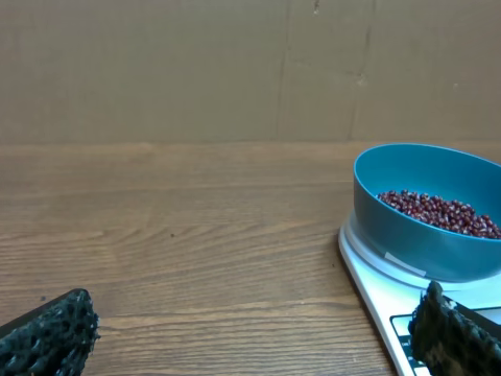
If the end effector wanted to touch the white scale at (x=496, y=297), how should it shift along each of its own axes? right by 0.209 m, down by 0.147 m and forward by 0.157 m
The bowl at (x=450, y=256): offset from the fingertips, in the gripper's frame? right by 0.143 m, down by 0.087 m and forward by 0.137 m
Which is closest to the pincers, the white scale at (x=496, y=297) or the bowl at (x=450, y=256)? bowl
